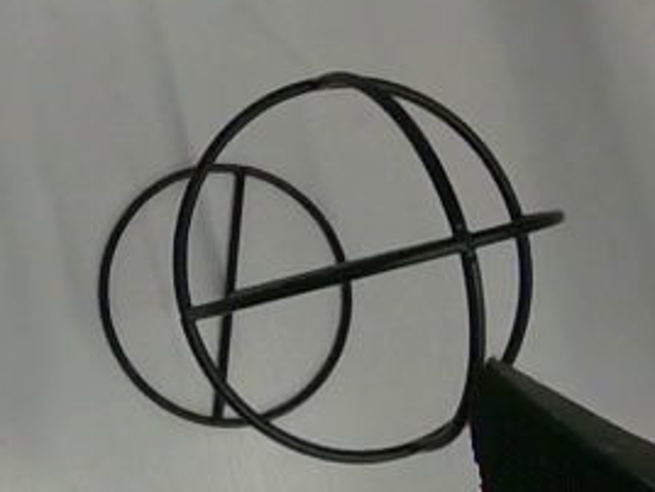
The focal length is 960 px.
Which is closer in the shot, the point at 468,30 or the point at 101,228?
the point at 101,228

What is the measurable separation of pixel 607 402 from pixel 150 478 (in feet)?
0.960

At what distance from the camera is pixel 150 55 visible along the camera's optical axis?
0.527 meters

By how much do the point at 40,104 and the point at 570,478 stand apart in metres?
0.436

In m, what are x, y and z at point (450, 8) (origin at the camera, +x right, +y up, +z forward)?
(0.075, 0.148, 0.615)

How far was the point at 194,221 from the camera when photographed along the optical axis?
522 mm

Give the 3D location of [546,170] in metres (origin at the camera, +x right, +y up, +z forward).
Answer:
(0.135, 0.047, 0.625)

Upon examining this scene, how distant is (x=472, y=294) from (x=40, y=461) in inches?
10.20

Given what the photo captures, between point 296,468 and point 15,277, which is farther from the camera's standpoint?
point 296,468

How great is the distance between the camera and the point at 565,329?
24.01 inches

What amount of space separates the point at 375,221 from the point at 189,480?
0.185m

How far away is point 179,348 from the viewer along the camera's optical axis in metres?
0.506

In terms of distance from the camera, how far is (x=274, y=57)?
0.559 m

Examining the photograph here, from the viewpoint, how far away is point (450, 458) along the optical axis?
56.2 centimetres

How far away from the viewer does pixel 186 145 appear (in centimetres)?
52.7

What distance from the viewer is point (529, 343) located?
1.959ft

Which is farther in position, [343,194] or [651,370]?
[651,370]
